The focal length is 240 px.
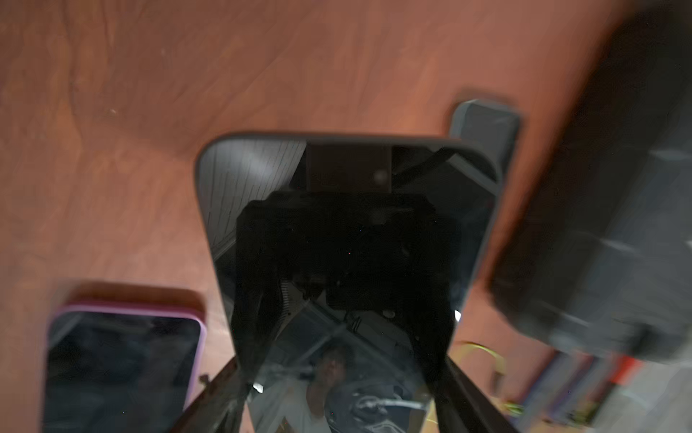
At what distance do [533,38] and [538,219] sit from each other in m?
0.141

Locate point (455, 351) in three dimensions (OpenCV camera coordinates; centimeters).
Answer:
(13.0, 13.8, 27.6)

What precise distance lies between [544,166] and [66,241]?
365 mm

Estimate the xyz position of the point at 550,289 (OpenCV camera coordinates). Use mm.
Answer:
(174, 52, 201)

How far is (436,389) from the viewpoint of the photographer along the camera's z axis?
0.078 m

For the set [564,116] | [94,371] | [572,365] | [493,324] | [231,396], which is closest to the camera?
[231,396]

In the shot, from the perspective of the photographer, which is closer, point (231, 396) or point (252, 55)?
point (231, 396)

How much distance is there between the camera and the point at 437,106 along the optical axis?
0.178 m

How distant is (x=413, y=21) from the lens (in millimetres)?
155

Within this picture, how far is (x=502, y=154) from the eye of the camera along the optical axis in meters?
0.208

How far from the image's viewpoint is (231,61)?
12.7cm

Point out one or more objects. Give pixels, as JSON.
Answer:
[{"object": "phone", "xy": [348, 224]}]

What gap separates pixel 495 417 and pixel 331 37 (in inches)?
6.83

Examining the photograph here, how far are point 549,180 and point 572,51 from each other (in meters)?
0.104

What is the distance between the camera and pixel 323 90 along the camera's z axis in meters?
0.147

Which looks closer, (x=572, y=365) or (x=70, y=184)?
(x=70, y=184)

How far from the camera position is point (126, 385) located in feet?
0.491

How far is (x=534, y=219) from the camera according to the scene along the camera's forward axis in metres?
0.227
